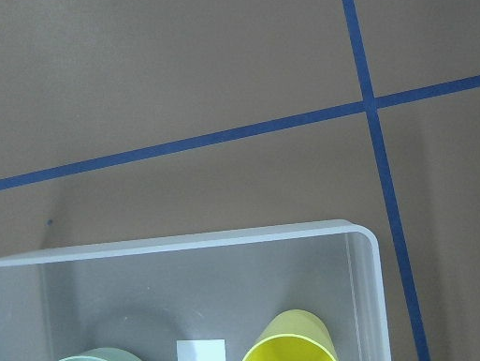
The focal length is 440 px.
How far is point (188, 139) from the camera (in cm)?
40.1
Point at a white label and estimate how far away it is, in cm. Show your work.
Pixel: (201, 359)
Edges: (177, 357), (225, 357)
Apparent size = 225 − 177 = 48 px
Real size ≈ 4.5 cm
Depth = focal length × real size / apparent size = 440 × 4.5 / 48 = 41.2 cm
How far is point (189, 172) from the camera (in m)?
0.400
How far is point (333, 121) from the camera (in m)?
0.387
